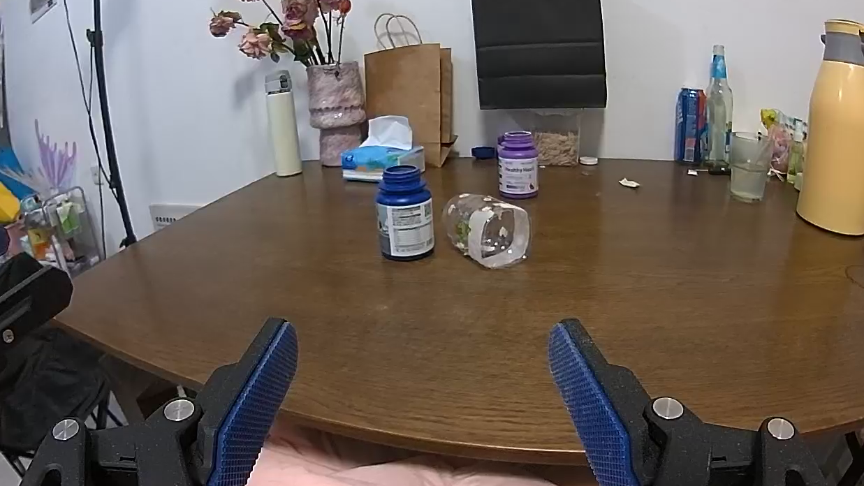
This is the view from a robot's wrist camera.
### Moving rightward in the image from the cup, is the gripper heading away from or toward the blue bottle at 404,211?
Away from

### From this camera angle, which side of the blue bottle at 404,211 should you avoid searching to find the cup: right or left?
Left

